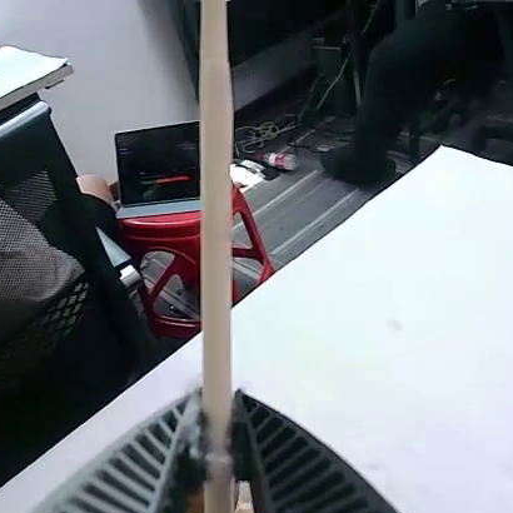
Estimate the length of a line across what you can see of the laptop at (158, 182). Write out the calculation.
True span ~ 24.0 cm
Endpoints: (157, 128), (160, 214)
Apparent span = sqrt((160 - 157)**2 + (214 - 128)**2) = 86 px
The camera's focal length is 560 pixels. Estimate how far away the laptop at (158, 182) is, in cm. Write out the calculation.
Distance from the camera = focal length * true span / apparent span = 560 * 24.0 / 86 = 156.3 cm
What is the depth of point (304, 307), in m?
0.620
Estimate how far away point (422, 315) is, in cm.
57.1
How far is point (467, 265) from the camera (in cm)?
60.9
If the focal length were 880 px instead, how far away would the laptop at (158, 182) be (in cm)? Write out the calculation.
Distance from the camera = focal length * true span / apparent span = 880 * 24.0 / 86 = 245.6 cm
